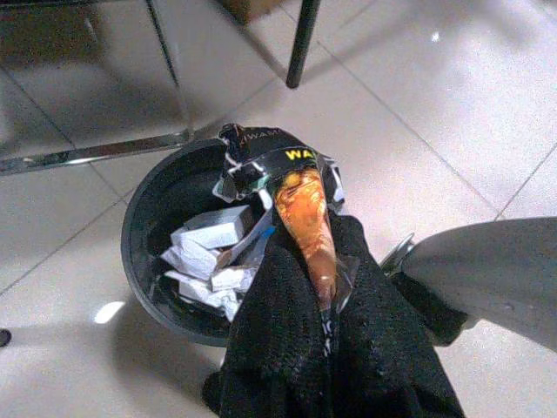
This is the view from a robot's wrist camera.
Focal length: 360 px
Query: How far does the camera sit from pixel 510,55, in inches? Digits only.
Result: 34
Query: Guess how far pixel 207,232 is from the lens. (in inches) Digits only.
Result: 19
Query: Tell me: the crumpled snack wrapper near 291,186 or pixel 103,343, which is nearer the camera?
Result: crumpled snack wrapper near 291,186
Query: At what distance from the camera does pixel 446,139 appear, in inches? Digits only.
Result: 31
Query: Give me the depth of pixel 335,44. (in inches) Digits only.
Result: 31
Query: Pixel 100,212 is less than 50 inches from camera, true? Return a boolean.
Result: true
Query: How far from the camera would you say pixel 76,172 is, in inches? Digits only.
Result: 25
